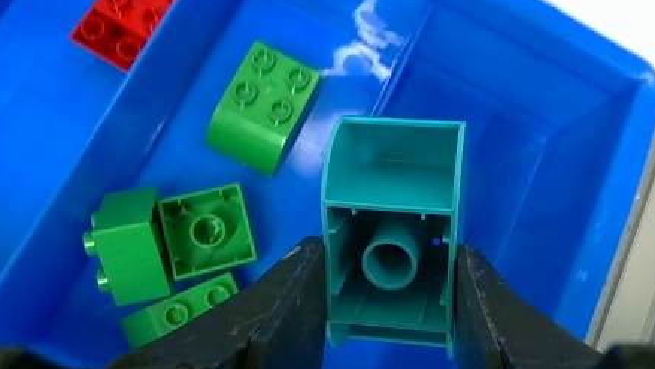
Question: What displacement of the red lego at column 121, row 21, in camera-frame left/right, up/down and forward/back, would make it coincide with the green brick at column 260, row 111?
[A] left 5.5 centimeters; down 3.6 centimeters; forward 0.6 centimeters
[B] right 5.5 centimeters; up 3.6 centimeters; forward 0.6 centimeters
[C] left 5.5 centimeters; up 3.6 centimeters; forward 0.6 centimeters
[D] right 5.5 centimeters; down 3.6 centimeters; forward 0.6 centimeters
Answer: D

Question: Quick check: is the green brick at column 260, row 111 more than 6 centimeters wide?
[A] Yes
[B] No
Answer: B

